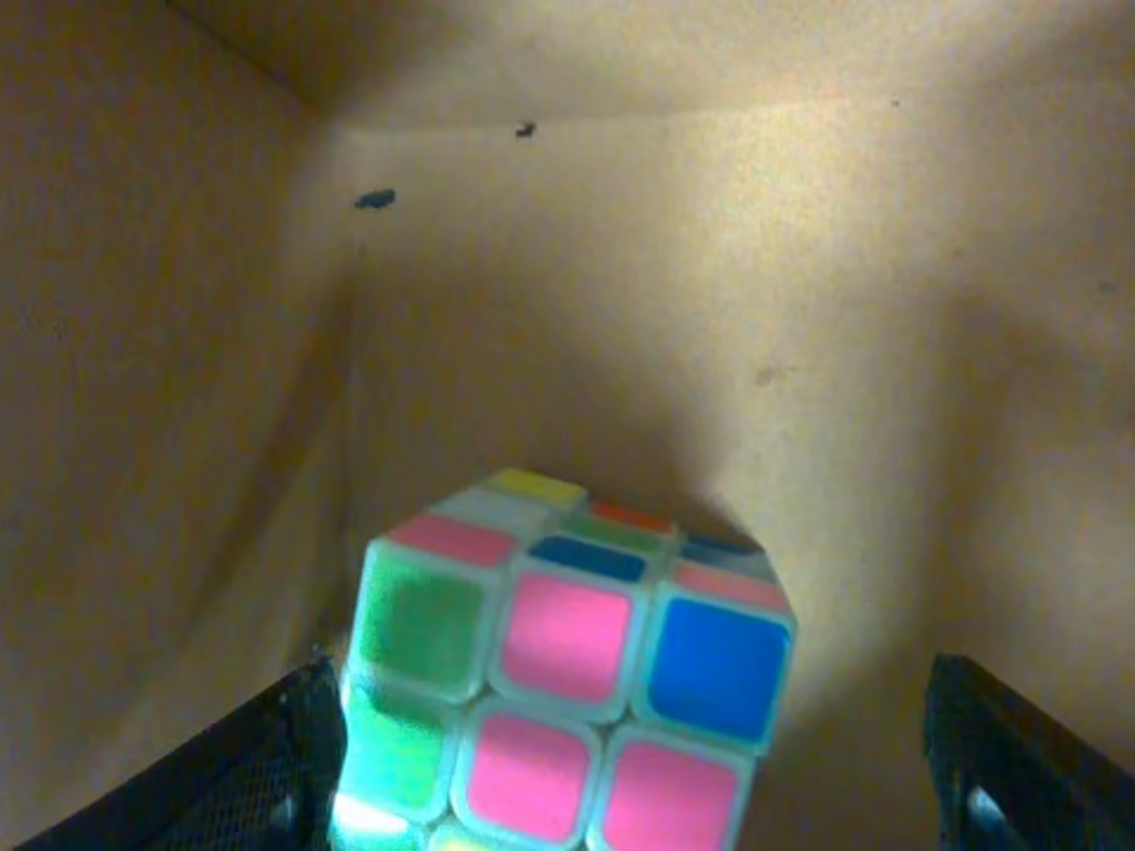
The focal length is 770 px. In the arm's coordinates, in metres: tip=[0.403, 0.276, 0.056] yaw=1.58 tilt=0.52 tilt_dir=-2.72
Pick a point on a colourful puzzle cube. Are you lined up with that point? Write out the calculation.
Colourful puzzle cube: at (559, 618)
Where the gripper would land: (615, 698)
Offset right in the picture: about -0.008 m
Offset up in the picture: about 0.010 m
Picture right, in the arm's axes = (cos(yaw), sin(yaw)) = (cos(1.58), sin(1.58)) = (-0.009, 1.000)
Picture up, in the arm's axes = (-sin(yaw), cos(yaw)) = (-1.000, -0.009)
Move = offset right * picture right + offset up * picture up = -0.008 * (-0.009, 1.000) + 0.010 * (-1.000, -0.009) = (-0.010, -0.008) m
Goal = tip + move = (0.403, 0.276) + (-0.010, -0.008) = (0.393, 0.268) m
Length of the move = sqrt((-0.010)^2 + (-0.008)^2) = 0.013 m
Lined up (within 0.02 m)? 0.013 < 0.02, so yes
